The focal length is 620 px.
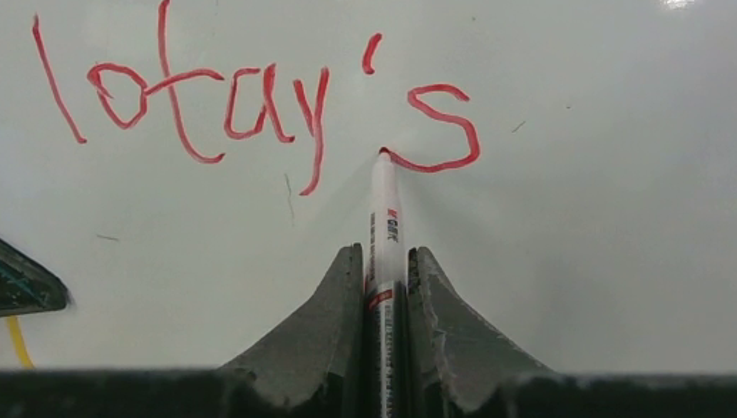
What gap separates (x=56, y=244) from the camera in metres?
0.283

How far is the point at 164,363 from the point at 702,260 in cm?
23.5

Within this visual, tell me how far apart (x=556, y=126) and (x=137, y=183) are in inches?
6.50

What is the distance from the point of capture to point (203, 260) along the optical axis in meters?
0.260

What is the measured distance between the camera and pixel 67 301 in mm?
297

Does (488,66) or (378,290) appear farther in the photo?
(488,66)

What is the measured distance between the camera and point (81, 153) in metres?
0.254

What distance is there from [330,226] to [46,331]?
17.4 cm

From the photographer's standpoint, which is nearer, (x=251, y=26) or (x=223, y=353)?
(x=251, y=26)

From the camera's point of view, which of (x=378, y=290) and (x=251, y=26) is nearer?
(x=378, y=290)

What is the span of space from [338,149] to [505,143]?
2.28 inches

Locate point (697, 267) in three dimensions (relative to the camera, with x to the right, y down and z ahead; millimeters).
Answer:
(106, 19, 194)

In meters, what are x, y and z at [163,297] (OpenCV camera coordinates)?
(-0.090, 0.039, 0.277)

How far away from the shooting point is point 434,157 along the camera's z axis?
206 millimetres

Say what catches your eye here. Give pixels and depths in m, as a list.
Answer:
- red words [221, 109]: 0.224 m
- marker [384, 257]: 0.144 m

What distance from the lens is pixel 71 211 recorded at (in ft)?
0.888

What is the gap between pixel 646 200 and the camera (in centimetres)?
18.9

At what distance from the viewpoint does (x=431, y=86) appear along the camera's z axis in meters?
0.195
